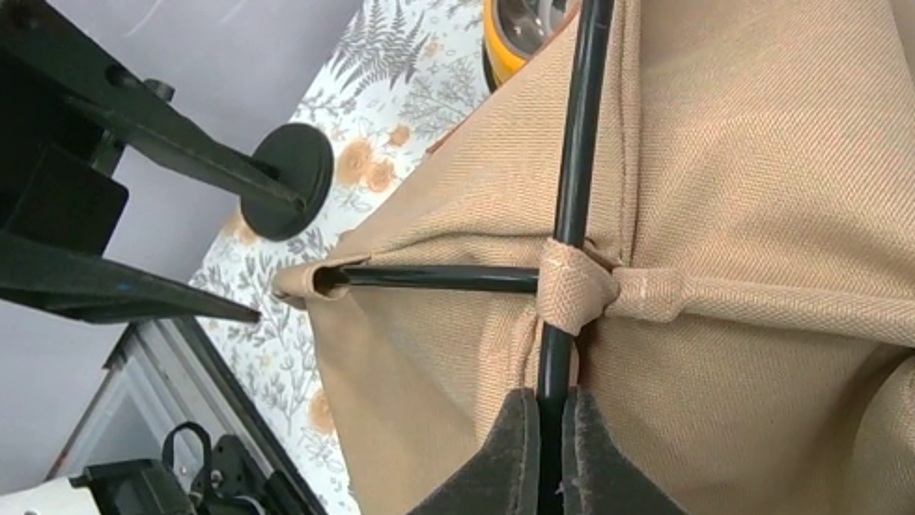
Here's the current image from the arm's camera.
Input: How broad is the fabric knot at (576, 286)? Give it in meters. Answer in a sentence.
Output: A gripper closing on the fabric knot at (576, 286) needs an opening of about 0.015 m.
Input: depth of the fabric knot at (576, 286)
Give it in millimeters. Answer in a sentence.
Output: From the lens, the fabric knot at (576, 286) is about 137 mm away.
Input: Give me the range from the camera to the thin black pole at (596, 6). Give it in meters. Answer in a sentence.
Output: The range from the camera to the thin black pole at (596, 6) is 0.137 m.
